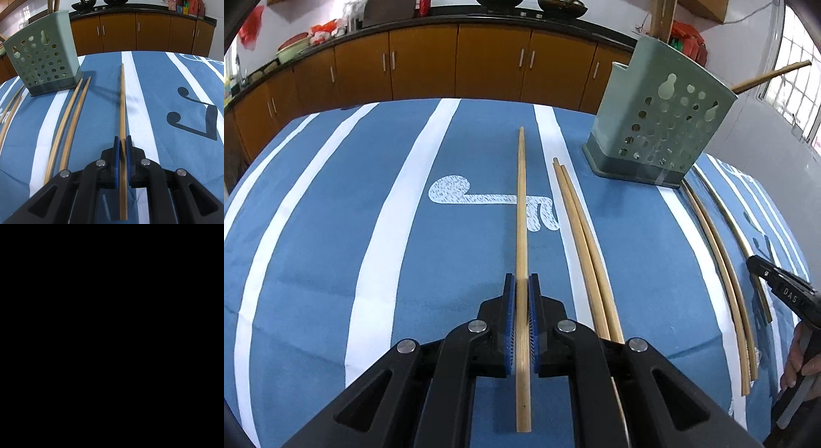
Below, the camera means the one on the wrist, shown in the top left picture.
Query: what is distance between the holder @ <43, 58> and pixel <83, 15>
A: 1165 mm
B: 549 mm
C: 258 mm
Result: A
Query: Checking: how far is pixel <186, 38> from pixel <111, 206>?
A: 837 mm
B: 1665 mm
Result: B
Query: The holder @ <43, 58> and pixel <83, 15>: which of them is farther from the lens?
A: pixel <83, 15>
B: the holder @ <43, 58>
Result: A
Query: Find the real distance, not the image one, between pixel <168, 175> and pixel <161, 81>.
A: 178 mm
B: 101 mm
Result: A
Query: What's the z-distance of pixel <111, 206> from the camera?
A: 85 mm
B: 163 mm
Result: A
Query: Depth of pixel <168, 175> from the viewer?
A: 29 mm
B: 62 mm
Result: B
